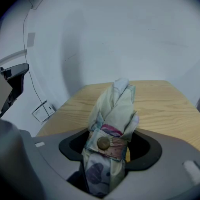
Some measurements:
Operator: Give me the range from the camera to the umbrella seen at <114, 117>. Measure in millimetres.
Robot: About 66 millimetres
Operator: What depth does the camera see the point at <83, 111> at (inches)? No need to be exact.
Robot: About 9 inches
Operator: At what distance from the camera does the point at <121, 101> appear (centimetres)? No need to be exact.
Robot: About 8 centimetres
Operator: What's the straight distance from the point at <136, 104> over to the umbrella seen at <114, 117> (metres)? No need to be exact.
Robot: About 0.15 metres
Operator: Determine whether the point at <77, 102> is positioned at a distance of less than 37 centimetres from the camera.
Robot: Yes
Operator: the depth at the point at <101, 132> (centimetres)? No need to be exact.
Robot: About 6 centimetres
